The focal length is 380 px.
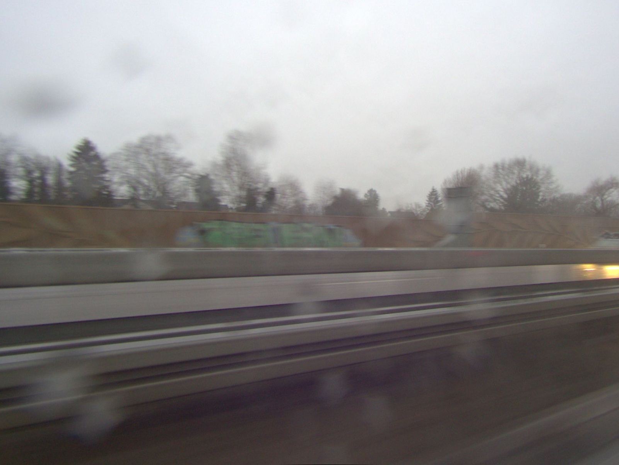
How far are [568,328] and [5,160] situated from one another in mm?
72046

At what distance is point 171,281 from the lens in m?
2.40

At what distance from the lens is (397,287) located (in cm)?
361

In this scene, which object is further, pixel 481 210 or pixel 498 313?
pixel 481 210

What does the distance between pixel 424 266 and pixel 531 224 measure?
143 feet

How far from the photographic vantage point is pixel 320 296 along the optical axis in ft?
10.2

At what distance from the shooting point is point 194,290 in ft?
8.06

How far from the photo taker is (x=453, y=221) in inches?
1064

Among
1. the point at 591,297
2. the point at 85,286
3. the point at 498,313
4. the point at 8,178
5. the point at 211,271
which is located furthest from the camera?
the point at 8,178

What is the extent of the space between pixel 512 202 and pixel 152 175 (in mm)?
58534

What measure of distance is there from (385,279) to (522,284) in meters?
2.87

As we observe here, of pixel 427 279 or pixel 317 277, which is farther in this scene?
pixel 427 279

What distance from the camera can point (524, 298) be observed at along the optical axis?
13.4 ft

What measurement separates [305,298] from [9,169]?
7061 cm

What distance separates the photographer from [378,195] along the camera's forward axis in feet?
230

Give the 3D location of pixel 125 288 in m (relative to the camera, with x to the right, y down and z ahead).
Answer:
(-1.13, 0.33, 2.41)

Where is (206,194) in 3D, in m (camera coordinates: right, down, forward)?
(-15.72, -5.63, 59.53)

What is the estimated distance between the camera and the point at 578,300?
4.23 m

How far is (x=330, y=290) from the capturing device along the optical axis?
9.84 ft

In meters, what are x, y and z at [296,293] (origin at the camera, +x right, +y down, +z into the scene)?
(-0.09, 0.45, 2.91)

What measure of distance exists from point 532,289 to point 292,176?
61892 mm

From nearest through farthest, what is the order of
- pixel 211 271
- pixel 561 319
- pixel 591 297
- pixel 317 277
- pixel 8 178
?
1. pixel 211 271
2. pixel 317 277
3. pixel 561 319
4. pixel 591 297
5. pixel 8 178

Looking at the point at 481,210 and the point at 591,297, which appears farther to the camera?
the point at 481,210
